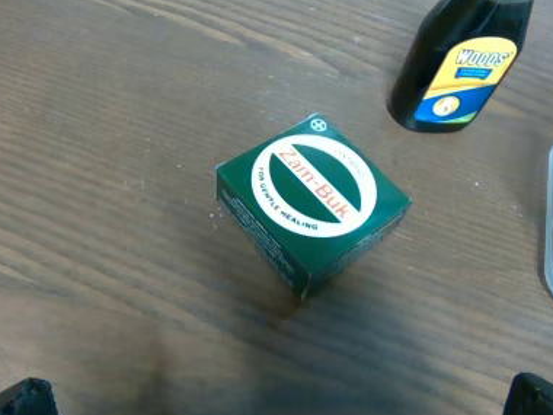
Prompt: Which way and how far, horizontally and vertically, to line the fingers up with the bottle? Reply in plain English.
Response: The alignment correction needed for the bottle in the tool frame is 9.4 cm right and 5.2 cm up.

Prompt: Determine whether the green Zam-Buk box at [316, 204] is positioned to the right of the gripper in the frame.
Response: yes

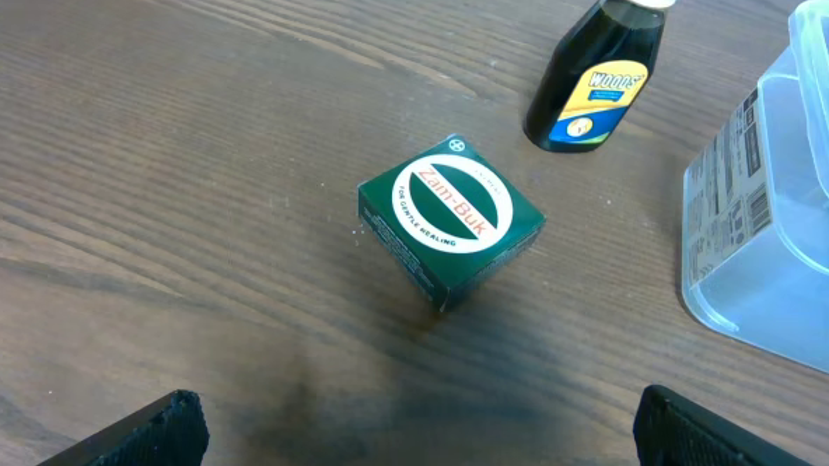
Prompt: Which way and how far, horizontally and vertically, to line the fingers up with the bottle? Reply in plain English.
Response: The alignment correction needed for the bottle in the tool frame is 9.4 cm right and 5.5 cm up.

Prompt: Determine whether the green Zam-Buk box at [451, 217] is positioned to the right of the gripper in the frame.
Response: yes

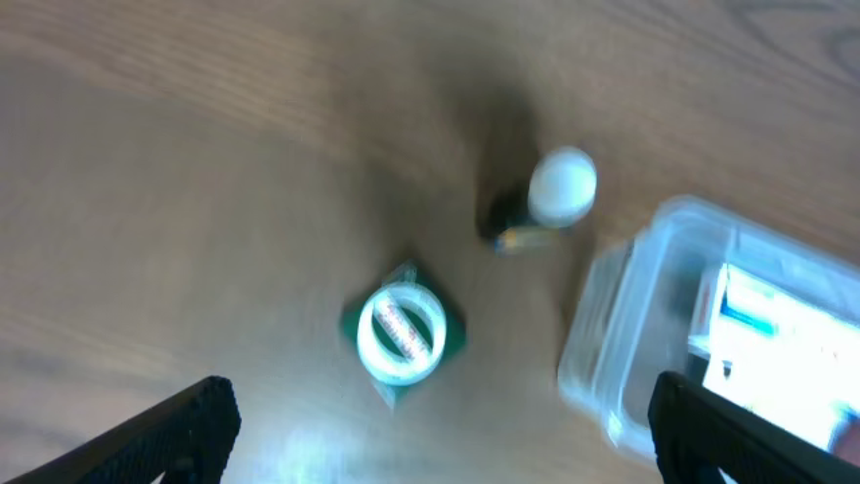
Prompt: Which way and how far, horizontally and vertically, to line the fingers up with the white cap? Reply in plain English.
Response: The alignment correction needed for the white cap in the tool frame is 6.6 cm right and 0.0 cm up.

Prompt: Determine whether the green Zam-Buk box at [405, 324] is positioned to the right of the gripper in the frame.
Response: no

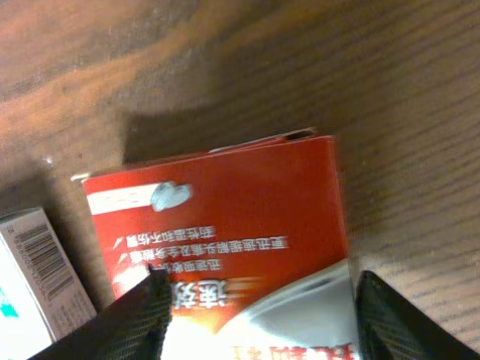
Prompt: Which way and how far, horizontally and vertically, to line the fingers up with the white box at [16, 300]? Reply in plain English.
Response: The alignment correction needed for the white box in the tool frame is 8.1 cm left and 1.0 cm down.

